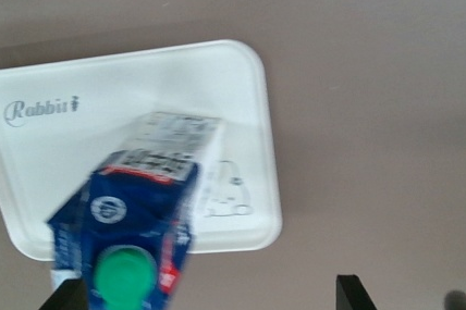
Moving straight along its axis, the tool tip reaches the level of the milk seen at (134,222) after 0.080 m.
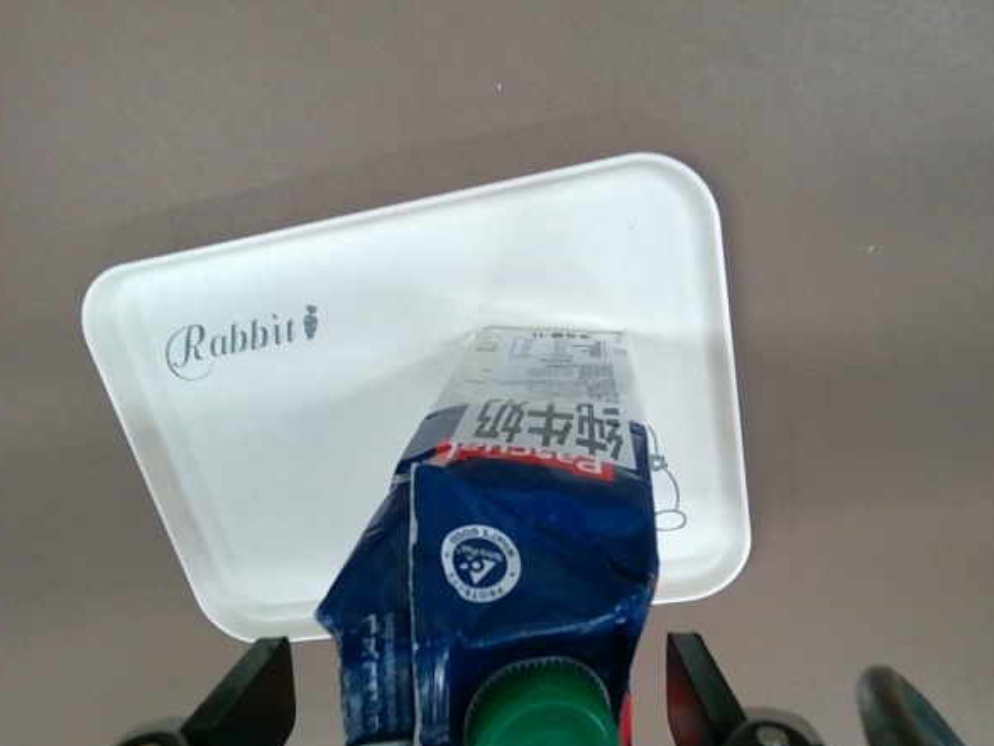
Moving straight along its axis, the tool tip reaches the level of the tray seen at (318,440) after 0.172 m.
